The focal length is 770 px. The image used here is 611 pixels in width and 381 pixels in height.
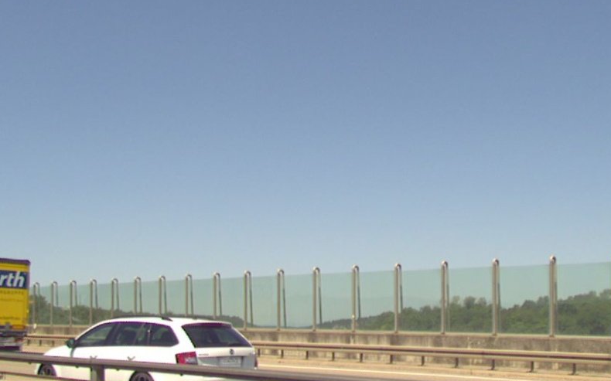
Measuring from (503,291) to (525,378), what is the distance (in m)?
3.61

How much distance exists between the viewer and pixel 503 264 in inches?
1006

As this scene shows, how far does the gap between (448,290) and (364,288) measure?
4.01 meters

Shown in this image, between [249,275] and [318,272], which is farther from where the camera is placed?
[249,275]

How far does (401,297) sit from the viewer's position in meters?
27.9

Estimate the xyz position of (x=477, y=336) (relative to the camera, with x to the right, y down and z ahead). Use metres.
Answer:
(5.82, 4.78, 25.64)

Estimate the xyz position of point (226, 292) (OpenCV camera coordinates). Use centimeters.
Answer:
(-356, 444, 3433)

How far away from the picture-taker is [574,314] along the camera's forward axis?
23.5m

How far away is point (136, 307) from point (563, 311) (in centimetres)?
2204

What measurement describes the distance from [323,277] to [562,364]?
11.0m

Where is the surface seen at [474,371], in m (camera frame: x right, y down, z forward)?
(2.07, 2.14, 9.21)

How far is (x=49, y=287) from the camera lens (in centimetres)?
3136

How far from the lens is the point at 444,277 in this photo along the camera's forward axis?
89.6 feet

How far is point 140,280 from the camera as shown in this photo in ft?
127

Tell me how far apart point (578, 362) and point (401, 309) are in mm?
7297

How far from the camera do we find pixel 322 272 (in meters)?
30.8

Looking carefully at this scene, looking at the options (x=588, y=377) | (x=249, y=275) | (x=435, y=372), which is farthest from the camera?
(x=249, y=275)

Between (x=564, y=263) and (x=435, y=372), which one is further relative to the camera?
(x=564, y=263)

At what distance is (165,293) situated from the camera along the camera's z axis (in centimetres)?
3728

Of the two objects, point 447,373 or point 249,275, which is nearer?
point 447,373

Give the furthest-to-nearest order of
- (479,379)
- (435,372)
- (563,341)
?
1. (563,341)
2. (479,379)
3. (435,372)

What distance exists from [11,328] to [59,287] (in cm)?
255

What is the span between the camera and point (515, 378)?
2262 cm
